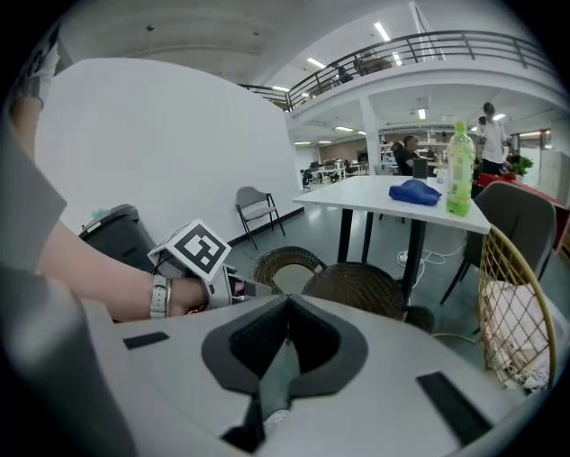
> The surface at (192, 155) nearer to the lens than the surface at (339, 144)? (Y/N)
Y.
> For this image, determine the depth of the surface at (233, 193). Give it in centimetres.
185 cm.
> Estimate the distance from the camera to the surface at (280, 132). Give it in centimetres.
209 cm.
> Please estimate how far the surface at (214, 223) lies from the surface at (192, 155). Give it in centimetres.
94 cm.
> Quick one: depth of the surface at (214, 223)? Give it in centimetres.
176 cm.
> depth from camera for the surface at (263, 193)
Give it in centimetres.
198 cm.
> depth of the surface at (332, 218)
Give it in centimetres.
214 cm.
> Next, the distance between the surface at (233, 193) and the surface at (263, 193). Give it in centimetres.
43 cm.
